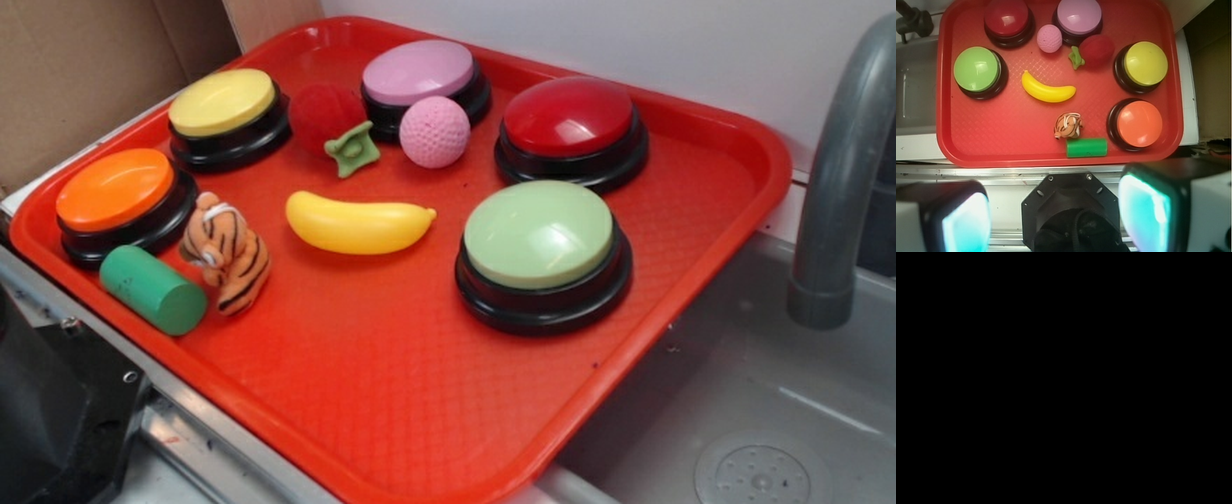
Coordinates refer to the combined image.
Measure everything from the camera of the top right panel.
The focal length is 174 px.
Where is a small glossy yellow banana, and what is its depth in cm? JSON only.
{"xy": [1048, 88], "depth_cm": 26.9}
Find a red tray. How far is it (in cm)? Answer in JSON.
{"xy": [1001, 136], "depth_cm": 28.8}
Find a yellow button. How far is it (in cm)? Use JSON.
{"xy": [1145, 64], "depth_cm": 26.2}
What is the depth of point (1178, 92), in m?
0.281
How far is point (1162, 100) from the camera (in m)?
0.294
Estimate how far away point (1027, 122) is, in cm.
28.9
